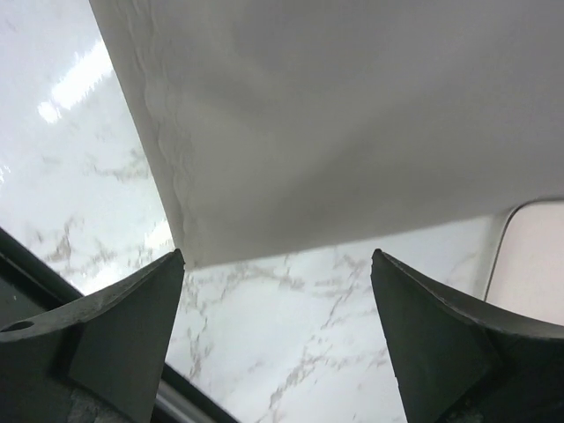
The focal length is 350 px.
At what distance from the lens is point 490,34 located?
0.25 meters

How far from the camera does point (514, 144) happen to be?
0.28 metres

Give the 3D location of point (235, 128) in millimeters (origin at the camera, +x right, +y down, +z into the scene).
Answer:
(-34, -63, 260)

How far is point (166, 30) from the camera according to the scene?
0.23 m

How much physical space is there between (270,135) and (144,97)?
0.10 meters

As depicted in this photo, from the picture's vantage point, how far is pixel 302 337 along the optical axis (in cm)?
34.9

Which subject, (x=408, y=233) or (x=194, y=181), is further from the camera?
(x=408, y=233)

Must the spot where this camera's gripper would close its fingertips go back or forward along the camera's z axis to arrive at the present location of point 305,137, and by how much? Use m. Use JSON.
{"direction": "forward", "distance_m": 0.118}

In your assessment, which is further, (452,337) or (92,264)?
(92,264)

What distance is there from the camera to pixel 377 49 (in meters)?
0.25

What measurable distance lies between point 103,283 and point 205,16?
0.24 meters

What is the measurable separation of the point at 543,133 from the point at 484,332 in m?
0.29

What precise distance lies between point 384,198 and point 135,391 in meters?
0.24

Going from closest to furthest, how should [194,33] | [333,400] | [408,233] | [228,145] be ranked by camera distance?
[194,33] → [228,145] → [408,233] → [333,400]

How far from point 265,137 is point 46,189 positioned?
18.5 cm

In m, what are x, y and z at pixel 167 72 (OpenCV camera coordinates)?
(-0.080, -0.099, 0.243)

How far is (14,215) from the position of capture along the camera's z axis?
0.29 m

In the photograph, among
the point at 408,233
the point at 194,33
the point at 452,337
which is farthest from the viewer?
the point at 408,233

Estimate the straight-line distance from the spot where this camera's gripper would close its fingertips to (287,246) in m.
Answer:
0.16

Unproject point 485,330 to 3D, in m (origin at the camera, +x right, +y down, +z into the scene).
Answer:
(0.040, 0.023, 0.067)

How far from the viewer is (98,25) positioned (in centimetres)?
23.8

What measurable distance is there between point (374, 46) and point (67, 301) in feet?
1.14

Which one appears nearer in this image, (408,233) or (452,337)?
(452,337)

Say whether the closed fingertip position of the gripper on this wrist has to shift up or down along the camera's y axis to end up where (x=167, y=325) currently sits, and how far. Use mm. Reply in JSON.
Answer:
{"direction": "down", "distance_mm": 21}

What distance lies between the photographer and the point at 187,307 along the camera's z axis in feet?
1.08

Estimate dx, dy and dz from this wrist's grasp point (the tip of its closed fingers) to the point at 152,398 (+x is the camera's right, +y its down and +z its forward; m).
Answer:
(-0.040, 0.041, -0.037)

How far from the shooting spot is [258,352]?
35.2 centimetres
